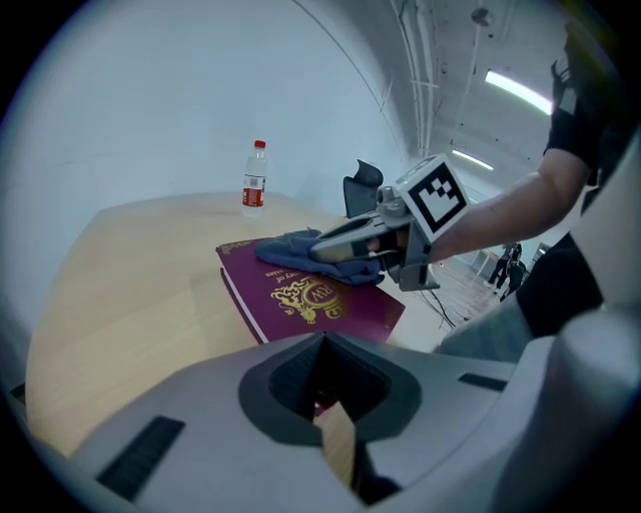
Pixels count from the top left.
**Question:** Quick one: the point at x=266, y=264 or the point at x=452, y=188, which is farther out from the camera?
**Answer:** The point at x=266, y=264

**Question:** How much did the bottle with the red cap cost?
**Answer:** Can't tell from the photo.

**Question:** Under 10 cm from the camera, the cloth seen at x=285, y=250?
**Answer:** No

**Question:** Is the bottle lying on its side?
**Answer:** No, the bottle is standing upright.

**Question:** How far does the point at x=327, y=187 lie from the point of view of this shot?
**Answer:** 158.2 cm

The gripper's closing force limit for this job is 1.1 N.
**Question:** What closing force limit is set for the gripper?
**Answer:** The gripper's closing force limit is 1.1 N.

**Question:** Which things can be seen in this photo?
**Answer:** A table, book, cloth, bottle, office chair, people, ceiling lights and grippers.

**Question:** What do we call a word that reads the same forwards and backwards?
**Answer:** A word that reads the same both ways is called a palindrome.

